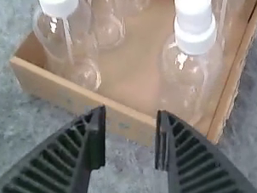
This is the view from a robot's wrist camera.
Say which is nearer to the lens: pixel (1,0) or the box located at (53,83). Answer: box located at (53,83)
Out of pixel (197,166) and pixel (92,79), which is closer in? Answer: pixel (197,166)
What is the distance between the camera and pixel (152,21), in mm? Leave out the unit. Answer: 380
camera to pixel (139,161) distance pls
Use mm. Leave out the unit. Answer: 300
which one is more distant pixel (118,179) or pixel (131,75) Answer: pixel (131,75)
